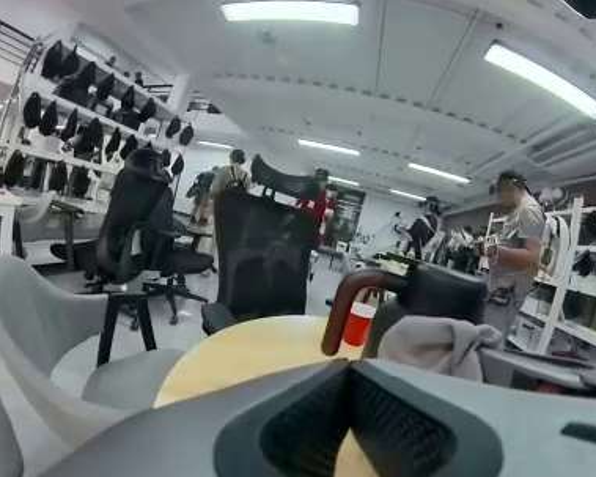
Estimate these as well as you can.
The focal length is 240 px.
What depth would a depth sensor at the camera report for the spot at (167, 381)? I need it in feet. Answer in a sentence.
The camera's distance to the spot at (167, 381) comes out to 0.9 ft.
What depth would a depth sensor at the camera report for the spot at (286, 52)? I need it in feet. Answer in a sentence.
The camera's distance to the spot at (286, 52) comes out to 8.2 ft.
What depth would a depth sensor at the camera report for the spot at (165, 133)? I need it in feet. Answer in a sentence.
The camera's distance to the spot at (165, 133) comes out to 8.6 ft.
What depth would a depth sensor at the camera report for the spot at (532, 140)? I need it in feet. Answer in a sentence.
The camera's distance to the spot at (532, 140) comes out to 6.8 ft.
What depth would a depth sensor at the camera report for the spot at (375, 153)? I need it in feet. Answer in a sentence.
The camera's distance to the spot at (375, 153) comes out to 14.7 ft.
